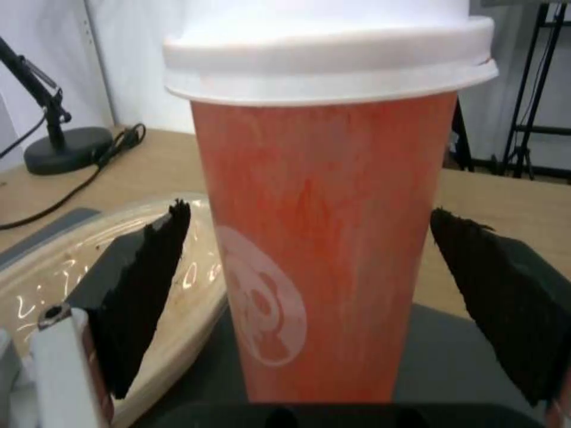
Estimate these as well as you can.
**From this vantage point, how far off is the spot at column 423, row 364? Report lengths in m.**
0.212 m

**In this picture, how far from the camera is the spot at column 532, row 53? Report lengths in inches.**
77.1 in

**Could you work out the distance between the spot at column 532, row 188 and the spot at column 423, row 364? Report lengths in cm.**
31.8 cm

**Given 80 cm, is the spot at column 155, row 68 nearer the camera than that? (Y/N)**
Y

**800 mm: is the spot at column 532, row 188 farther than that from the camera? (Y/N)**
N

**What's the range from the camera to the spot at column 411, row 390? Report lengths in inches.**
7.8 in

